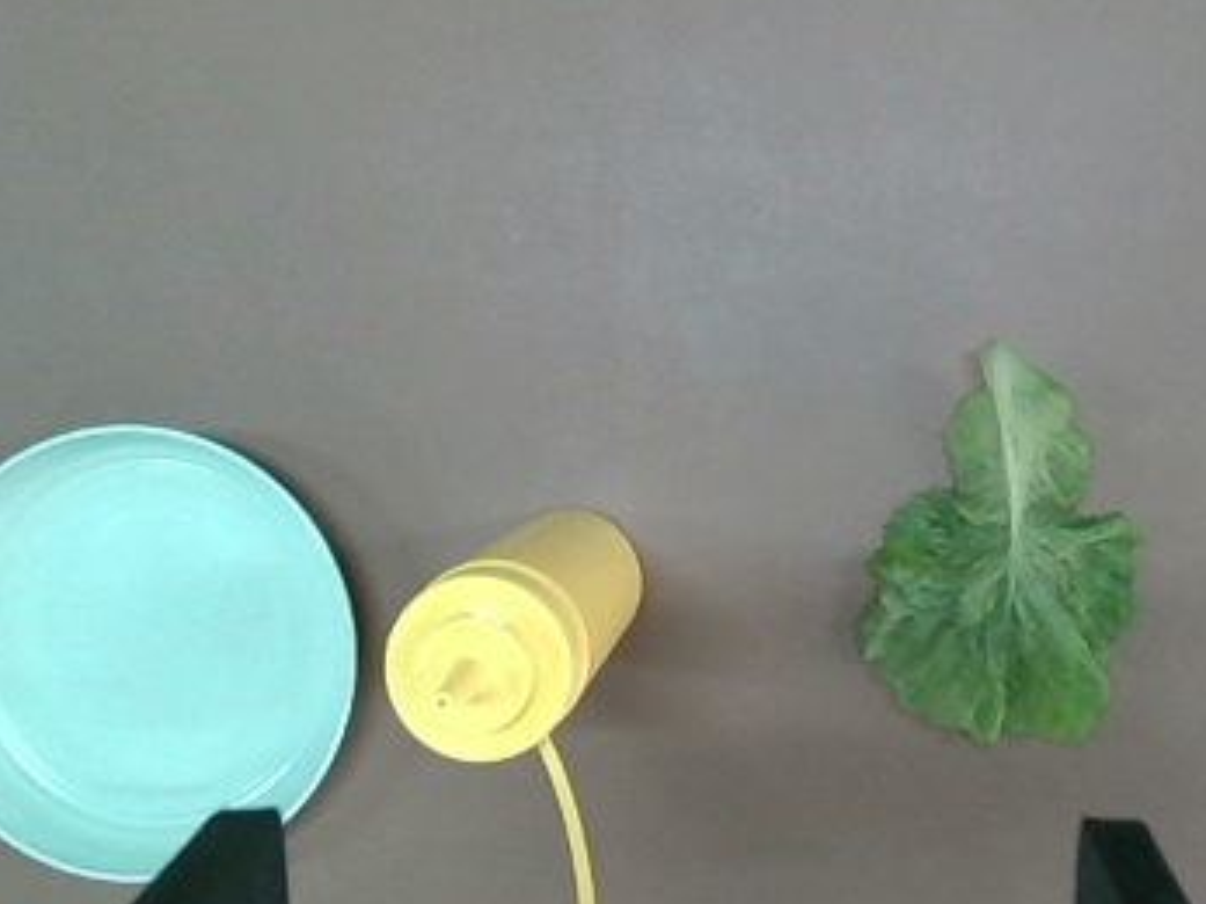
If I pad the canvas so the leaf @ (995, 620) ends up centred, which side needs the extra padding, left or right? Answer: right
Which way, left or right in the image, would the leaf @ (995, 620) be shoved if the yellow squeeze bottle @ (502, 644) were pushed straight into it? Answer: right
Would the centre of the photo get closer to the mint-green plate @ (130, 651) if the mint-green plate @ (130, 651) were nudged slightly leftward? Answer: no
